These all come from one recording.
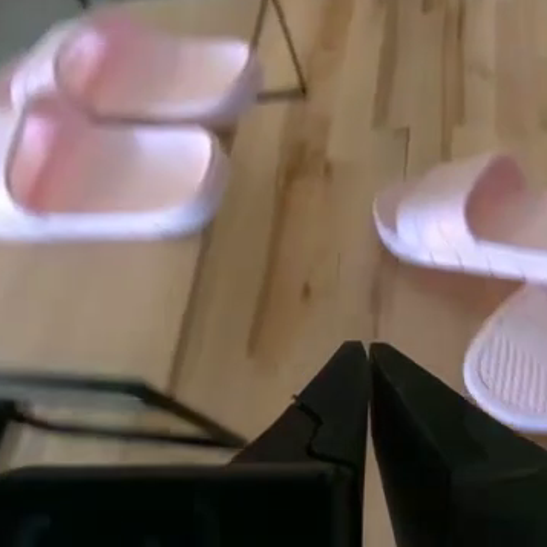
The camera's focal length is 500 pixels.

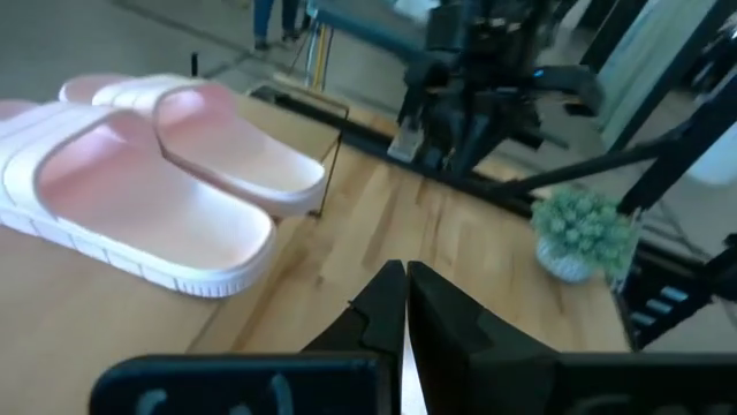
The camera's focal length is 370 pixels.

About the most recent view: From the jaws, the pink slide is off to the left as seen in the photo.
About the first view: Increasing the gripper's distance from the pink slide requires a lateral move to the left.
